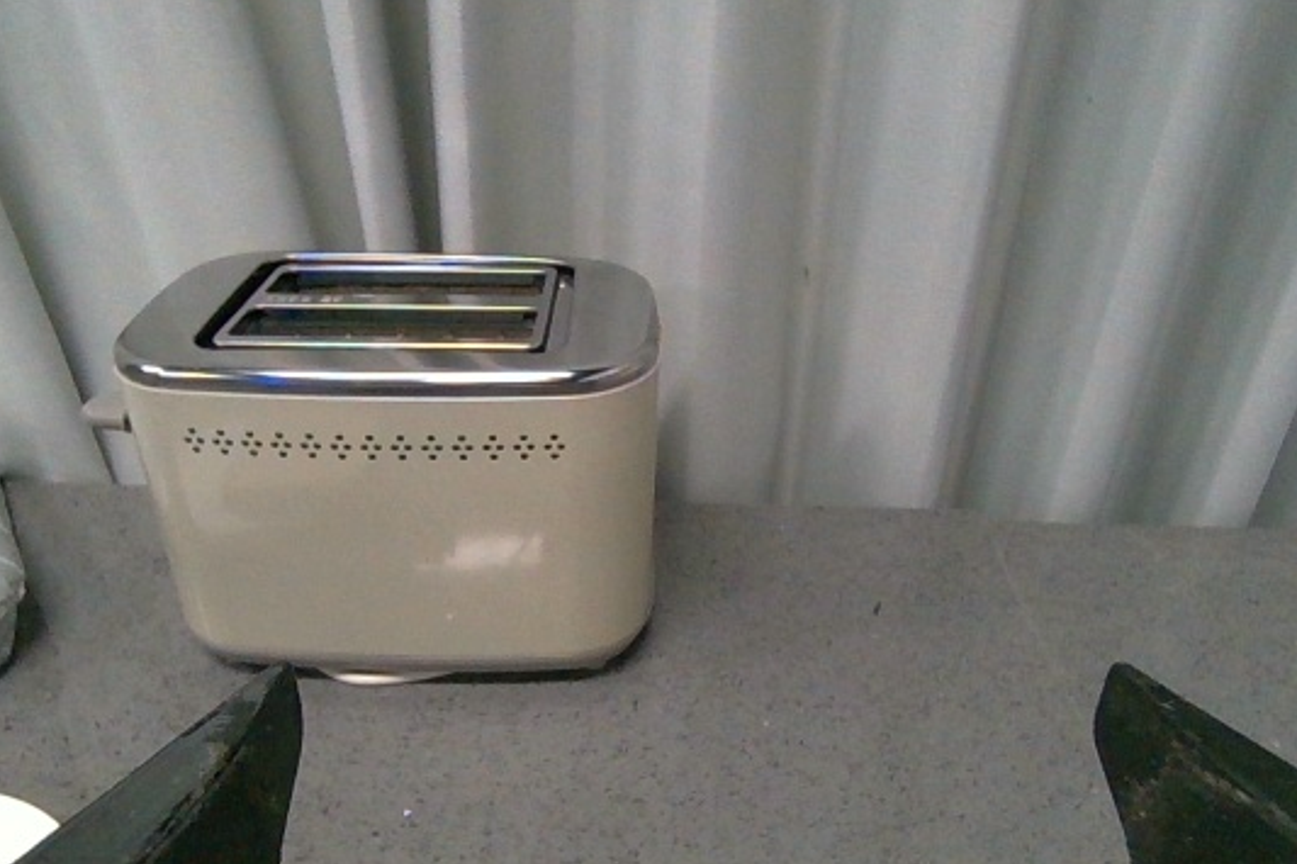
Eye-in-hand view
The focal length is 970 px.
1. will need to grip the toaster at (400,446), how wide is it
(Unit: centimetres)
23.6 centimetres.
2. Tell me the distance from the viewpoint to the toaster at (400,446). (Unit: centimetres)
42.7 centimetres.
